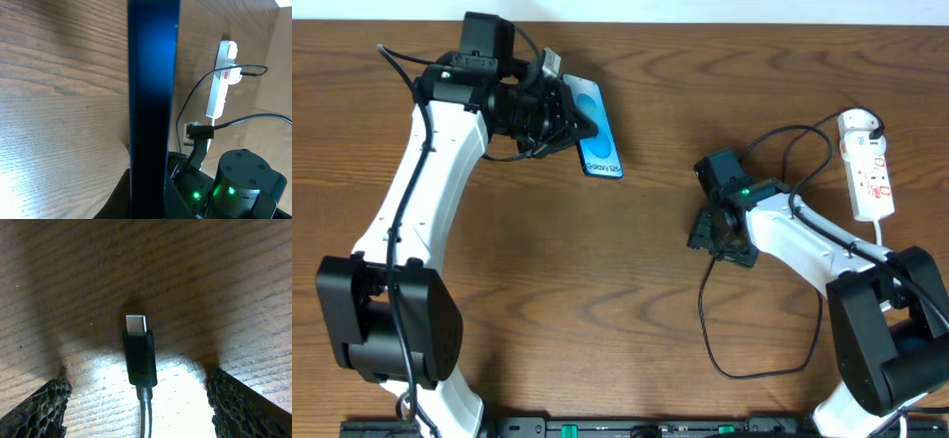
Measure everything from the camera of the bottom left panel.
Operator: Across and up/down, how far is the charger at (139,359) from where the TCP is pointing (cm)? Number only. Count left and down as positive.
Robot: -0.4, -2.0
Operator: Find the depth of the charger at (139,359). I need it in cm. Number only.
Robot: 8.4
